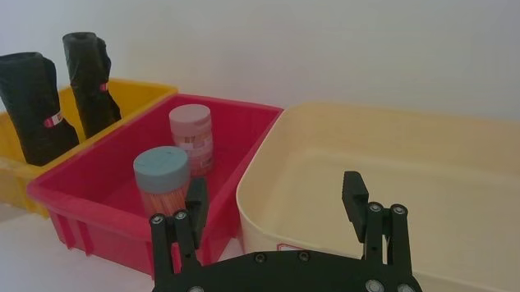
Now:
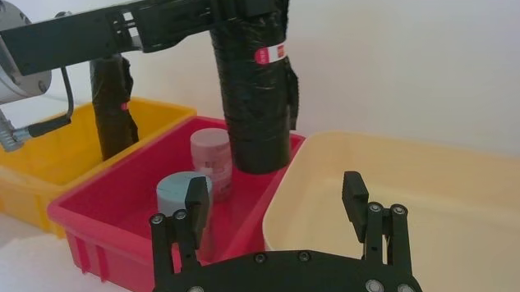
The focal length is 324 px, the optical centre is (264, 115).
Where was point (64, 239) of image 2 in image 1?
[48, 218]
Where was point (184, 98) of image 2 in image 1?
[165, 76]
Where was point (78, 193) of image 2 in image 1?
[58, 172]
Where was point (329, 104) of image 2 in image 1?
[308, 77]
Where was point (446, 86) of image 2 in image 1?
[419, 55]
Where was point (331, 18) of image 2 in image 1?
out of view
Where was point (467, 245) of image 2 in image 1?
[436, 206]
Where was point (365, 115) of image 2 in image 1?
[343, 86]
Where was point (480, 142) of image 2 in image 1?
[452, 108]
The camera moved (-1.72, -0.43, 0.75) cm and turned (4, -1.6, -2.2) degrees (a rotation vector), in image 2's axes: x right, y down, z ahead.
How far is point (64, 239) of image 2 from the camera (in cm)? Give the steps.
Same point in image 1: (48, 218)
Lens distortion: small
Without the rotation = (48, 218) rotated by (-4, 1.6, 2.2) degrees = (52, 233)
Disparity in x = 52 − 64 = -12 px
Pixels from centre = 52 − 264 = -212 px
Depth = (focal length × move right − pixels from centre × move ahead) ÷ disparity = (324 × (-1.72) − (-212) × 0.75) ÷ (-12) = (-557.28 − (-159)) ÷ (-12) = -398.28 ÷ (-12) = 33.2 cm
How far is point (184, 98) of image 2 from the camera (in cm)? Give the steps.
Same point in image 1: (165, 76)
Lens distortion: small
Without the rotation = (165, 76) rotated by (-4, 1.6, 2.2) degrees = (177, 95)
Disparity in x = 177 − 184 = -7 px, too small to triangulate
Depth by eye ≈ 58.9 cm
